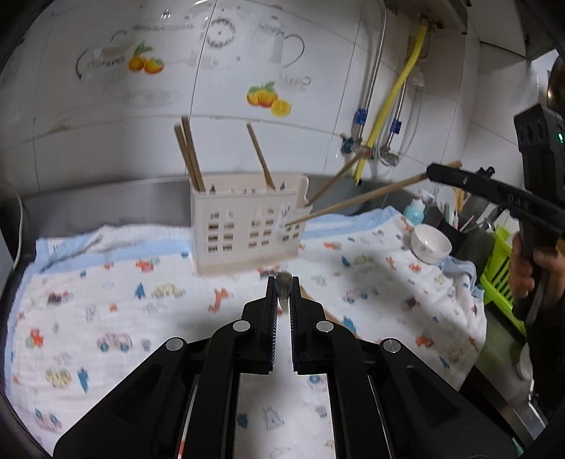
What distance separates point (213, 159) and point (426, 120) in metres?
0.649

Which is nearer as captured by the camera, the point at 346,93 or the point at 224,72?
the point at 224,72

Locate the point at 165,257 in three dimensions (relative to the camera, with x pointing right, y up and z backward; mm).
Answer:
(-203, -49, -329)

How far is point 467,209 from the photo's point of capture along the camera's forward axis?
612 mm

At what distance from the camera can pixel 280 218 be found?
0.329 meters

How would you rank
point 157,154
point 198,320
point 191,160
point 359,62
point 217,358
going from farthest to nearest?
point 359,62
point 157,154
point 198,320
point 191,160
point 217,358

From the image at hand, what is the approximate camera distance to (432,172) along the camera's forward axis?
0.536 ft

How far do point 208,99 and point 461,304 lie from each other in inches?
26.68

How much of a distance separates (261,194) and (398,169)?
1.952ft

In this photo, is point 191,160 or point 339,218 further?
point 339,218

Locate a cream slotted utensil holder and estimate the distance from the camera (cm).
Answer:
(247, 226), 30.6 cm

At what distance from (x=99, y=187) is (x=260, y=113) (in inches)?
12.91

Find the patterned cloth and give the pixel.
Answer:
(106, 300)

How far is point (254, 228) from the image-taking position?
31.5 cm

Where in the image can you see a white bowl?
[431, 247]

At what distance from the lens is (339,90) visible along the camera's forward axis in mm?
422

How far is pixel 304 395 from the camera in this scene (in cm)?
19.4

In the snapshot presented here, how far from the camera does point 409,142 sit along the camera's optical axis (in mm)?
604

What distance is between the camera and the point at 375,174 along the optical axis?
2.122 ft

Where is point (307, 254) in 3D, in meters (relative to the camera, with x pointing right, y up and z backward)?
(0.045, -0.050, -0.430)

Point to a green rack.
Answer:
[501,265]
